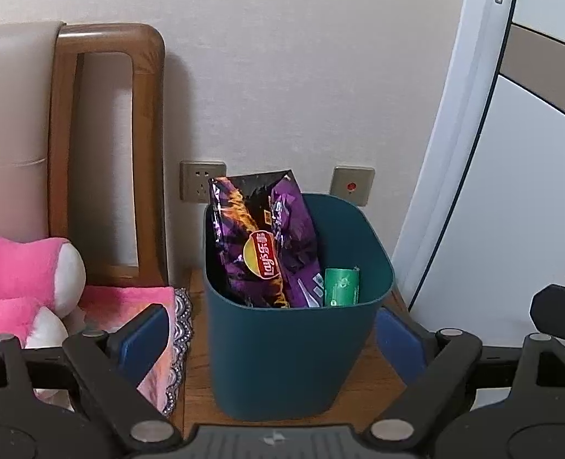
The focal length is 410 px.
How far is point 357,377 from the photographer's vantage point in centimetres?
66.8

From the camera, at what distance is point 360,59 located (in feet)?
2.14

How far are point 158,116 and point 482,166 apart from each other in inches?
22.40

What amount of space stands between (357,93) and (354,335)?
1.395 ft

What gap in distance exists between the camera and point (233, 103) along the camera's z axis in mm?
682

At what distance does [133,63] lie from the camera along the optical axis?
1.799 ft

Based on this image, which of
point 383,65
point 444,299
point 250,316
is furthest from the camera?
point 444,299

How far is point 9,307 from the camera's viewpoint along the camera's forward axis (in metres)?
0.44

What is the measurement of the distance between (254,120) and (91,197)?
33.3 cm

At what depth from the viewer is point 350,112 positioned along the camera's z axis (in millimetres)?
707

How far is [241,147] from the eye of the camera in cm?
73.2

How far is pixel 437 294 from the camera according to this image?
33.59 inches

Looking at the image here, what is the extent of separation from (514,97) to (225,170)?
0.53m

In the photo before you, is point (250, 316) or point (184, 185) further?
point (184, 185)

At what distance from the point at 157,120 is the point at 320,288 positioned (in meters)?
0.36

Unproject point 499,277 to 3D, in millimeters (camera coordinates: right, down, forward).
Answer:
(369, 84, 626)

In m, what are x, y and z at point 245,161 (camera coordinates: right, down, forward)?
(-0.068, -0.126, 0.749)

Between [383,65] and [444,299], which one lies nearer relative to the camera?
[383,65]

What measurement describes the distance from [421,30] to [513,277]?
443 millimetres

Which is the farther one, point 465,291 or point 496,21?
point 465,291

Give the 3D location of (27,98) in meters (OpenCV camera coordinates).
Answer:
(-0.404, -0.206, 0.534)

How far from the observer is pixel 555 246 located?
0.48 m

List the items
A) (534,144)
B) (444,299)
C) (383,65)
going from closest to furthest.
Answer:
(534,144) < (383,65) < (444,299)
